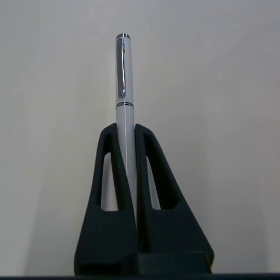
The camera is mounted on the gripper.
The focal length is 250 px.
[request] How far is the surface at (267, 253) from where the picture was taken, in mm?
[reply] 129 mm
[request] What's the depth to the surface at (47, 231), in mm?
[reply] 123 mm
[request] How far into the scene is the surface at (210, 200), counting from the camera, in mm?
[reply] 136 mm
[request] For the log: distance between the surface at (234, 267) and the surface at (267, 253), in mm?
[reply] 19 mm
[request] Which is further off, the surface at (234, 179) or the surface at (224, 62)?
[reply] the surface at (224, 62)
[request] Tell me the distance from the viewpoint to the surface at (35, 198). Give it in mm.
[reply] 128 mm
